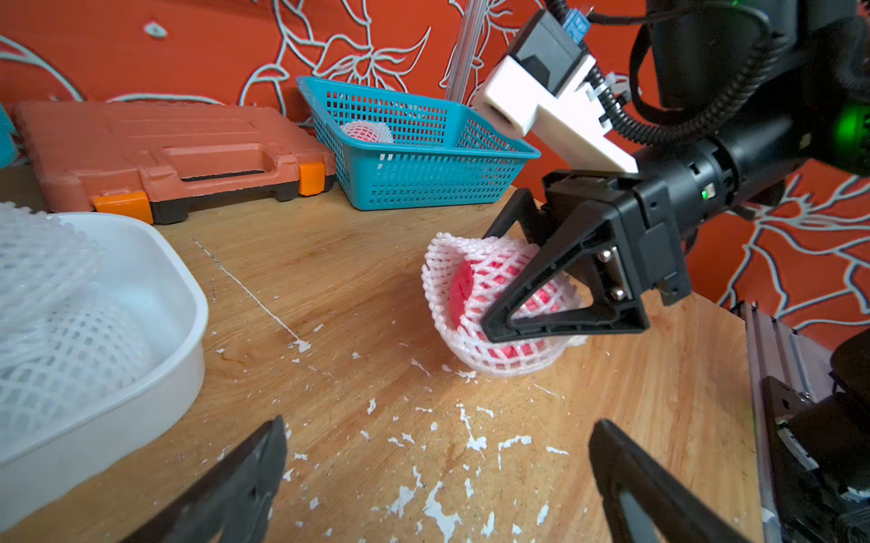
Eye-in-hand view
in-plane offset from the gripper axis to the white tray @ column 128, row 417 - 6.1 inches to the left / 1.7 inches down.
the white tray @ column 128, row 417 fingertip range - 6.5 inches.
